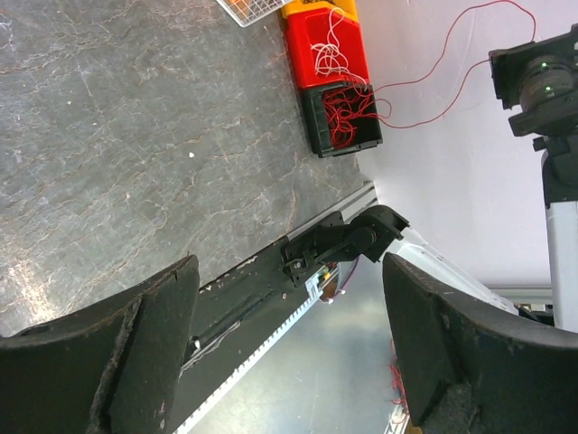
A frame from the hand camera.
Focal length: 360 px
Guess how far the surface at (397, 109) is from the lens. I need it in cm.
77.7 centimeters.
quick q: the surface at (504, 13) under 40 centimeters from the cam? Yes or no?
No.
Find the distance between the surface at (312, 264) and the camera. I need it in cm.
58.0 centimeters.
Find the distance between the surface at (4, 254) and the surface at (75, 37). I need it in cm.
20.5 centimeters.
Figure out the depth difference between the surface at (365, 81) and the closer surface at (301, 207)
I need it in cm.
9.0 centimeters.
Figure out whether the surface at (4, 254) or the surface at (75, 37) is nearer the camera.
The surface at (4, 254).
